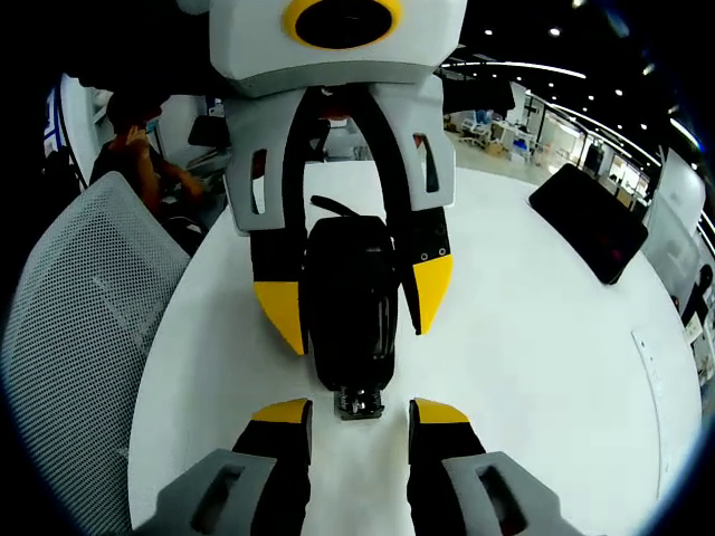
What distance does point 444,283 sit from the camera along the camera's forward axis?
112 mm

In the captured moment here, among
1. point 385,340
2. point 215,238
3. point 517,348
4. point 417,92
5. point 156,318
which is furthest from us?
point 215,238

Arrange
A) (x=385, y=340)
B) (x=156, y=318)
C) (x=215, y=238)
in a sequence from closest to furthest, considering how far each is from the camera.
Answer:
(x=385, y=340)
(x=156, y=318)
(x=215, y=238)

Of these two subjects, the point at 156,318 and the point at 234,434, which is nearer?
the point at 234,434

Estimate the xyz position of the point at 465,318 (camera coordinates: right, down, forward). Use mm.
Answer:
(90, 30, 186)

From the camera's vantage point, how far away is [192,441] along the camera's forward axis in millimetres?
108

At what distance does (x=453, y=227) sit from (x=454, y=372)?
0.634 ft

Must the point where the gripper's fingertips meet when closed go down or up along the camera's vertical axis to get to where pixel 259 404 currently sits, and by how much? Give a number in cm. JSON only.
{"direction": "down", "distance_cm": 2.1}

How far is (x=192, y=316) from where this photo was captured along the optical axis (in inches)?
7.19

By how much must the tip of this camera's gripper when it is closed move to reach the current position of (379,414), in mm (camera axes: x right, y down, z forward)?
(8, 19, 4)

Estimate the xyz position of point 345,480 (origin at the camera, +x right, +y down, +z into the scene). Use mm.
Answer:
(-8, 118, 105)

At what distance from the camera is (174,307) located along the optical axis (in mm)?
188

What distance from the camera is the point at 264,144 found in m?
0.080

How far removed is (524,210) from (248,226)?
0.431m

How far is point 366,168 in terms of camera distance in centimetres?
44.5

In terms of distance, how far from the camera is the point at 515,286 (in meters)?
0.208

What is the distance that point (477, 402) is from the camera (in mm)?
136

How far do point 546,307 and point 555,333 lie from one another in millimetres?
31

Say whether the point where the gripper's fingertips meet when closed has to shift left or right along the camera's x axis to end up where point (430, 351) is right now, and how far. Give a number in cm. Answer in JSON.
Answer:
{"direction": "right", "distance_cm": 4.9}

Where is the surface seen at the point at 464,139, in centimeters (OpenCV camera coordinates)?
(193.5, -268.1, 347.3)

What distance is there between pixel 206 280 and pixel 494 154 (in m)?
4.443

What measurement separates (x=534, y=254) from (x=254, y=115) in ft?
1.058

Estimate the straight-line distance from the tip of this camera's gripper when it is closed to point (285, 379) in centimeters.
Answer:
6.2

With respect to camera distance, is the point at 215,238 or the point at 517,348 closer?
the point at 517,348

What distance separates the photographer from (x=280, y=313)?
0.110 metres

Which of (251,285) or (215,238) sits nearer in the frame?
(251,285)

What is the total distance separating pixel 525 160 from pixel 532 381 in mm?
4940
